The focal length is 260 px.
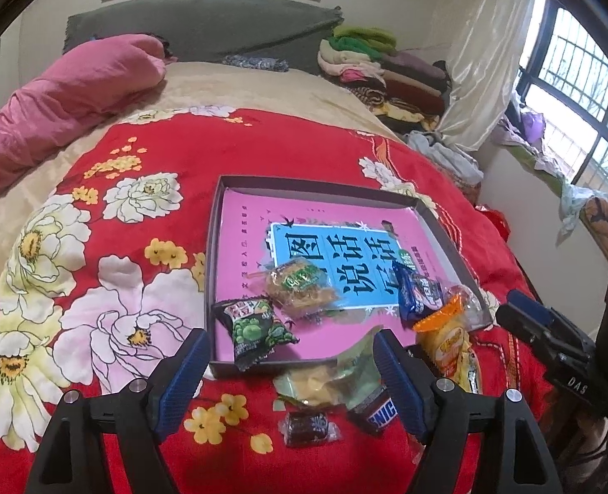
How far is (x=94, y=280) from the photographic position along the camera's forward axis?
0.19 m

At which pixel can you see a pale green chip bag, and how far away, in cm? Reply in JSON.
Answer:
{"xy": [333, 379], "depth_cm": 15.5}

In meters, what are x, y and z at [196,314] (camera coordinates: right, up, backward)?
(-0.091, -0.056, -0.200)

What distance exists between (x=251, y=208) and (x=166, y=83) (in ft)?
3.00

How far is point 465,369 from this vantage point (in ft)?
0.63

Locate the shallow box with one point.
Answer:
(216, 237)

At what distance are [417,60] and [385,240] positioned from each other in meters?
1.85

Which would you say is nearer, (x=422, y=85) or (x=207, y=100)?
(x=207, y=100)

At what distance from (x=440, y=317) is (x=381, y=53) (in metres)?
1.88

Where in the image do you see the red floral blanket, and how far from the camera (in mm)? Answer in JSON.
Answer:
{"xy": [258, 154], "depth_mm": 414}

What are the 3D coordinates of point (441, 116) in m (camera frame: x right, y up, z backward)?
(1.009, 0.971, -1.531)

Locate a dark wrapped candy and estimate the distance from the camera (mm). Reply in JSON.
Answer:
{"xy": [310, 425], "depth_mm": 146}

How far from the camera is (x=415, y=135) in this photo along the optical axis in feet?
4.76

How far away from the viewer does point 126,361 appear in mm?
140

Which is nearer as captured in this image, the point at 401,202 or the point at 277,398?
the point at 277,398

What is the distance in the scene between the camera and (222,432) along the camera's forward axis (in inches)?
5.28

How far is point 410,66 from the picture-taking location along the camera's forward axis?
1378 millimetres

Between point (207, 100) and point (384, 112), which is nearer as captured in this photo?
point (207, 100)

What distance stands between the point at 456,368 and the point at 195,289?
247mm

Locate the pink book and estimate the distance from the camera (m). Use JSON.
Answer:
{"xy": [342, 254], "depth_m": 0.287}

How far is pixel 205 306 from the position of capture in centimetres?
17.5

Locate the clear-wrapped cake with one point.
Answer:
[300,285]

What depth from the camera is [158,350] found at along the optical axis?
167 mm
